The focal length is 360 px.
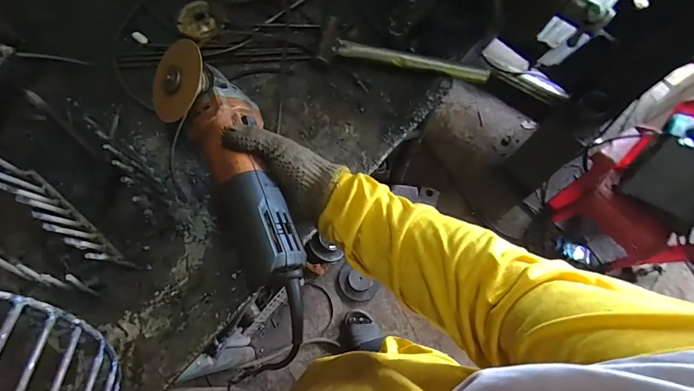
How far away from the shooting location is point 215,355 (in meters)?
0.762

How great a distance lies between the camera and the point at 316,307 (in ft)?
4.133

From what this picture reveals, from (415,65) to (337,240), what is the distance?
0.284 meters

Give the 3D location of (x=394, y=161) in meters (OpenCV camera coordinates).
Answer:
(0.171, -0.124, 1.315)

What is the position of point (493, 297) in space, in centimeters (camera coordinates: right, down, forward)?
(12.1, 8.4, 29.9)

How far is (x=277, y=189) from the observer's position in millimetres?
373

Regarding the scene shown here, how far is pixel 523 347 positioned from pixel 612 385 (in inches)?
3.89

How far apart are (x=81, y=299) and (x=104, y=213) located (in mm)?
104

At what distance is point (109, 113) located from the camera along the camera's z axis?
1.643 ft

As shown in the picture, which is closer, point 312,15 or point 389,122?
point 389,122

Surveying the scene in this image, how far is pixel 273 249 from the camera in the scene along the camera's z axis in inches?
13.02

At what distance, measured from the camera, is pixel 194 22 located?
0.545m

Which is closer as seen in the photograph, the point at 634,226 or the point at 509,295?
the point at 509,295

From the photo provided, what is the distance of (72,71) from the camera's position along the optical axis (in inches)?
19.96

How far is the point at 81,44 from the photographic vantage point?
52.1cm

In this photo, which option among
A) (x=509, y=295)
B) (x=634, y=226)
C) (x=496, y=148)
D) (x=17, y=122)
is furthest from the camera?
(x=496, y=148)

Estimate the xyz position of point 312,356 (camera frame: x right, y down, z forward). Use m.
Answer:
(-0.114, 0.539, 1.211)

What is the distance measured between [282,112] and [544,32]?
40.06 inches

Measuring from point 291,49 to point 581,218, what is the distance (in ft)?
4.166

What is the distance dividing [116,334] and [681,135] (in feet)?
4.488

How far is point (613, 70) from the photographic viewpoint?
3.594ft

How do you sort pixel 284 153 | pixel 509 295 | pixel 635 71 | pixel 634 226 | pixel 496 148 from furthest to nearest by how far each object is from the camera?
pixel 496 148 > pixel 634 226 > pixel 635 71 > pixel 284 153 > pixel 509 295

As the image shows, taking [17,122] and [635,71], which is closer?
[17,122]
